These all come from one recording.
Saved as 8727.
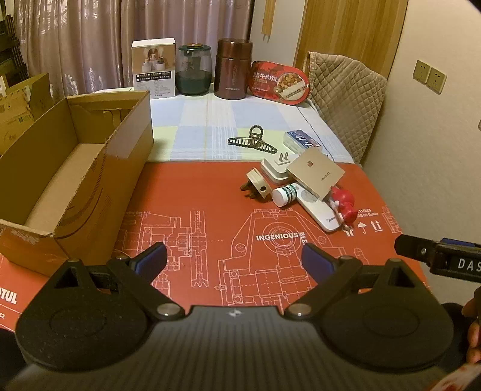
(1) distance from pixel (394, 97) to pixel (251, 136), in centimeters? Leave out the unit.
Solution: 81.5
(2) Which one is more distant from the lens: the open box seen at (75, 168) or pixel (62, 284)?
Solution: open box seen at (75, 168)
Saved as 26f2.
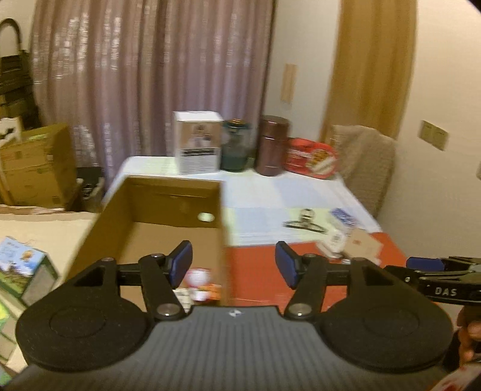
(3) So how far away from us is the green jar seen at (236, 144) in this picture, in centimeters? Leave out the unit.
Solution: 73.0
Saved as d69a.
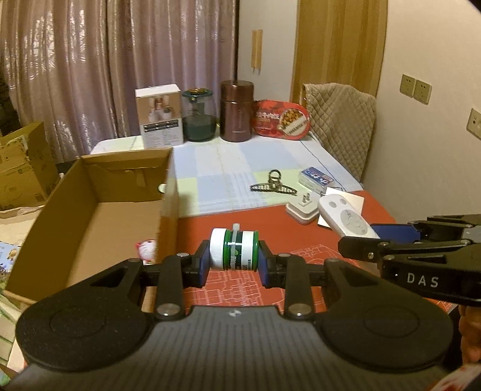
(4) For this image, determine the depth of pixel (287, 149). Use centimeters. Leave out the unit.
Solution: 71.4
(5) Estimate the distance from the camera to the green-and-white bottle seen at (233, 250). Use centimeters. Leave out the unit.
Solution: 13.4
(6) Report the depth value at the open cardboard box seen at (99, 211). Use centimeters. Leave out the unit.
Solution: 44.9
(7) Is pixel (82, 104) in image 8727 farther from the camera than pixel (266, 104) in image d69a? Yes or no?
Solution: No
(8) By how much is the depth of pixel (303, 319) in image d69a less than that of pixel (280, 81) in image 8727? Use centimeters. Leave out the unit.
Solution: 61.4
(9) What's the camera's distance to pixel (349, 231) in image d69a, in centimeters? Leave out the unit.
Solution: 17.9
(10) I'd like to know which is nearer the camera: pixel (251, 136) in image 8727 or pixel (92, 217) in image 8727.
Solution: pixel (92, 217) in image 8727
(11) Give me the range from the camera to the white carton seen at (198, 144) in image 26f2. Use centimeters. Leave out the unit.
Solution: 68.4
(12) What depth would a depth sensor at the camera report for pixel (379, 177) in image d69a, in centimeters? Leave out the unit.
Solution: 99.4
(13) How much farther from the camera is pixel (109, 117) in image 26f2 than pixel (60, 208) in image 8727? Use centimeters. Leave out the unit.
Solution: 111.0
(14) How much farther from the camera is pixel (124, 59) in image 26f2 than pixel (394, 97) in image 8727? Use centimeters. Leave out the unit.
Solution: 44.2
